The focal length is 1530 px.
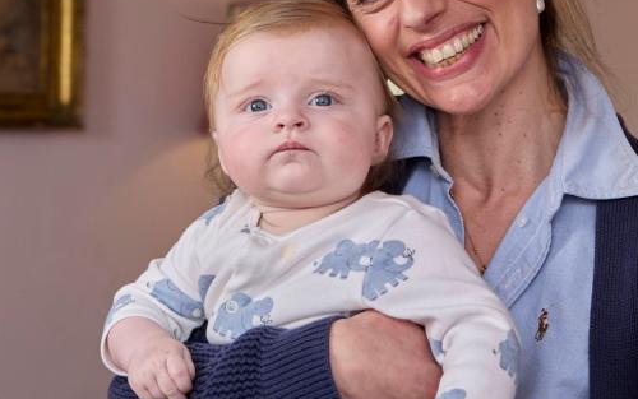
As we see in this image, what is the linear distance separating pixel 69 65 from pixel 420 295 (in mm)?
3721

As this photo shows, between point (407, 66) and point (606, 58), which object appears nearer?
point (407, 66)

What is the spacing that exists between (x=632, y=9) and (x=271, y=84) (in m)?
5.04

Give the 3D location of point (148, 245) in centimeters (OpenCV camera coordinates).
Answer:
(-61, 16, 549)

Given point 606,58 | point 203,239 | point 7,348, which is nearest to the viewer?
point 203,239

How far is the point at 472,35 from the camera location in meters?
1.65

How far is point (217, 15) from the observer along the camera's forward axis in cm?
572

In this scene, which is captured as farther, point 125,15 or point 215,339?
point 125,15

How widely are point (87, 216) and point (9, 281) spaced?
403mm

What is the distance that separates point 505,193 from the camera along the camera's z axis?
1.74 m

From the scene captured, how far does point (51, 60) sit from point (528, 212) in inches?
141

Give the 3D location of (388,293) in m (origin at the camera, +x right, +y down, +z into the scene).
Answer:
(0.07, 0.09, 1.51)

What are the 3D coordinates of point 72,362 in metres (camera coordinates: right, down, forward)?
(-0.84, 0.56, 5.20)

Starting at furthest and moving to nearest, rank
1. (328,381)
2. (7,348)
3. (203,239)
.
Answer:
(7,348) > (203,239) > (328,381)

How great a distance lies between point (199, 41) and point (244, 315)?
4073 mm

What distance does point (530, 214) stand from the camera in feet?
5.42

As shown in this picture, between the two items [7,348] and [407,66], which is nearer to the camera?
[407,66]

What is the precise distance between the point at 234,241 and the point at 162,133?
3926 mm

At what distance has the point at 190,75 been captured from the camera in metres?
5.60

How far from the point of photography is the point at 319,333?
1.48m

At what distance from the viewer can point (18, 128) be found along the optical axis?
16.1 ft

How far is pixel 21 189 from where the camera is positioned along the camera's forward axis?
16.3ft

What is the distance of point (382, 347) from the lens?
4.81 feet
